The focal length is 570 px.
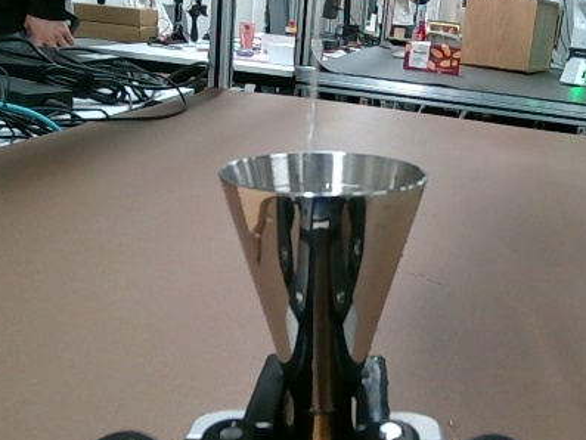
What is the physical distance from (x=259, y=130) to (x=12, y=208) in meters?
0.431

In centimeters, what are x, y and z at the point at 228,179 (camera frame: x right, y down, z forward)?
(-1.3, -0.9, 12.0)

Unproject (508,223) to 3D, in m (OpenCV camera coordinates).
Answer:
(0.213, 0.004, 0.548)

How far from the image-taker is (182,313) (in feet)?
1.172

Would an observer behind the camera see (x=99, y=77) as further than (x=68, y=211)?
Yes

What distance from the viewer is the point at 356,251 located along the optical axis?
0.360 ft

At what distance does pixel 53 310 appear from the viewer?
1.158 ft

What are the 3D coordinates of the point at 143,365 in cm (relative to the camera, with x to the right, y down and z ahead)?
(-7.5, 7.3, 30.8)

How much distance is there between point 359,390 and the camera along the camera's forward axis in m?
0.141

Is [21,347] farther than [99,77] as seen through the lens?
No

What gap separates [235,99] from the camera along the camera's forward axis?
1130 millimetres

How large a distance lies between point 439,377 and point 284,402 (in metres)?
0.183

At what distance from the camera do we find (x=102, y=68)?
1061 mm

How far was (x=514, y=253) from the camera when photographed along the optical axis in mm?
478

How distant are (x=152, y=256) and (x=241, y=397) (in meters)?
0.174

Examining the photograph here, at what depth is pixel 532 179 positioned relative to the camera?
2.365 ft

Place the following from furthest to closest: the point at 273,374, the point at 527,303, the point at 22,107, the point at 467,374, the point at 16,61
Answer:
the point at 16,61
the point at 22,107
the point at 527,303
the point at 467,374
the point at 273,374

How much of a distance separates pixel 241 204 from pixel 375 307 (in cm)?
3.5

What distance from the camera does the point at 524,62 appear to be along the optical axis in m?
2.440

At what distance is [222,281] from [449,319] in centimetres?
15.3

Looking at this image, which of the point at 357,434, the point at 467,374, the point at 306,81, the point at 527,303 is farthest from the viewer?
the point at 306,81

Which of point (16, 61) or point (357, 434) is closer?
point (357, 434)

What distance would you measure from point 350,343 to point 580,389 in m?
0.240
